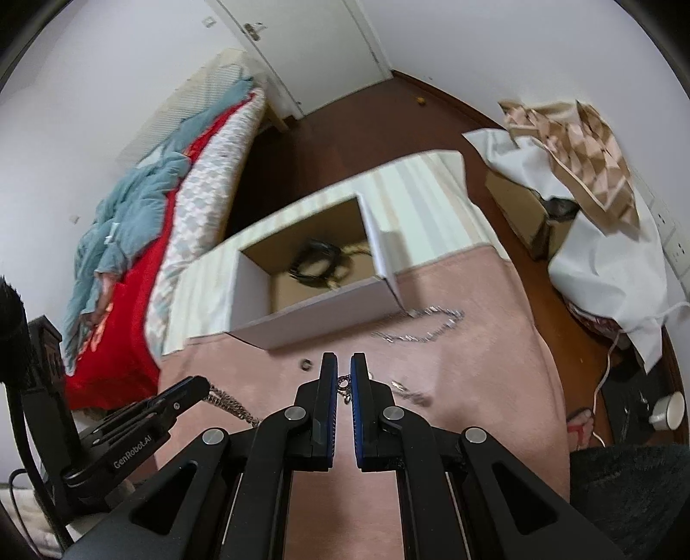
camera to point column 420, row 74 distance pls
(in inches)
49.2 inches

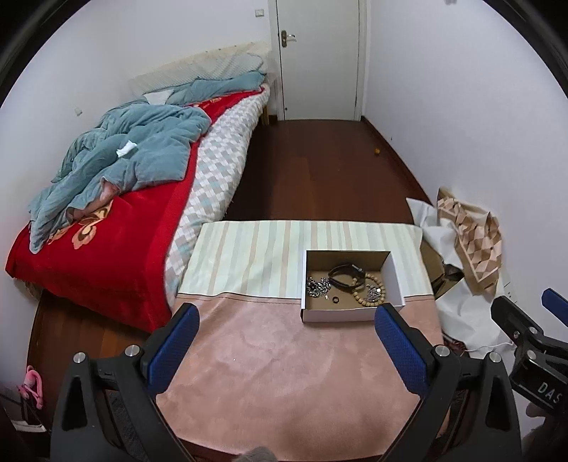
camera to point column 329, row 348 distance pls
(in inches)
14.0 inches

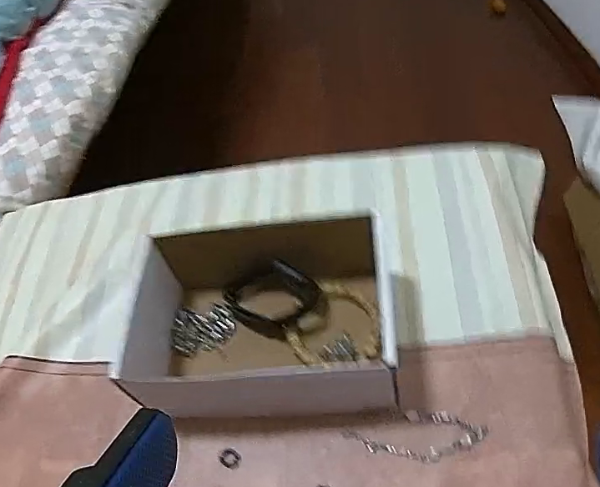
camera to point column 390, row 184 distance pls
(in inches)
18.4 inches

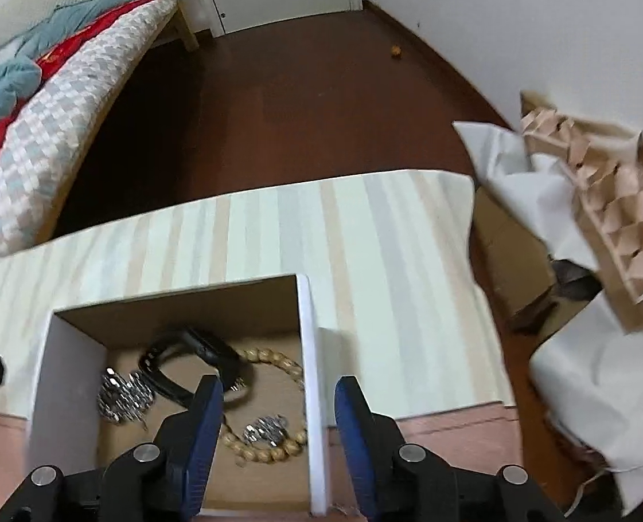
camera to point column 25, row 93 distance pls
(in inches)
22.0 inches

